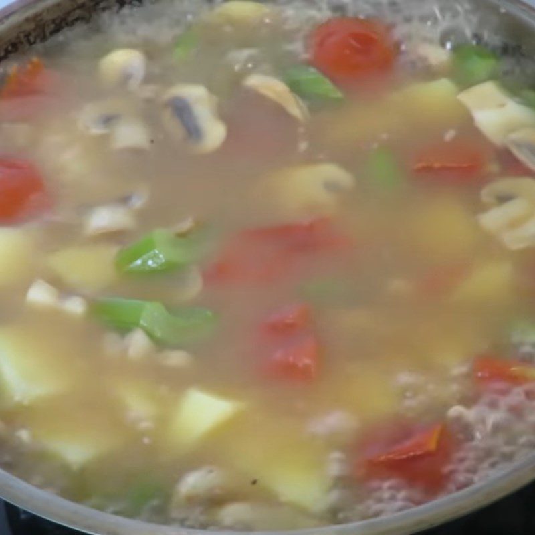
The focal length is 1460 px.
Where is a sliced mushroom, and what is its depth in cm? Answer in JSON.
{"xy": [308, 188], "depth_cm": 53.0}
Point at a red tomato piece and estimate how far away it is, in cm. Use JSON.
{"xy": [275, 251], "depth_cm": 50.7}
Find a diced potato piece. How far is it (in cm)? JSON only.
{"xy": [283, 461], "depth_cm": 44.6}
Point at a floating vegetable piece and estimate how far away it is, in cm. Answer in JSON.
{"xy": [156, 320], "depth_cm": 48.1}
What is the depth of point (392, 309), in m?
0.489
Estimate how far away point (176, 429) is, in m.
0.457
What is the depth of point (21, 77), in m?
0.593
